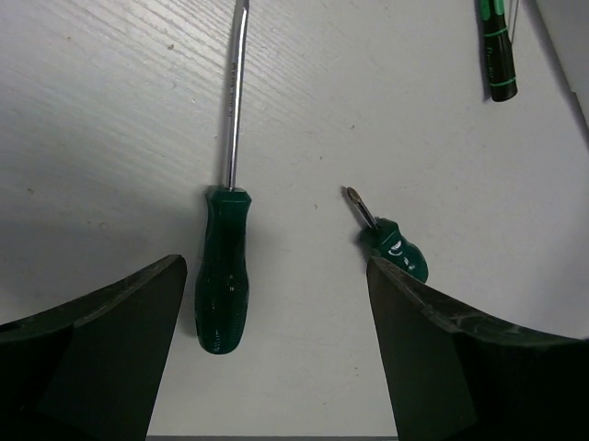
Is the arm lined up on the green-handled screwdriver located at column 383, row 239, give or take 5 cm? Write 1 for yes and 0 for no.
0
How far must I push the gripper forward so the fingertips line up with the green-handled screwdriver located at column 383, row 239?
6.5 cm.
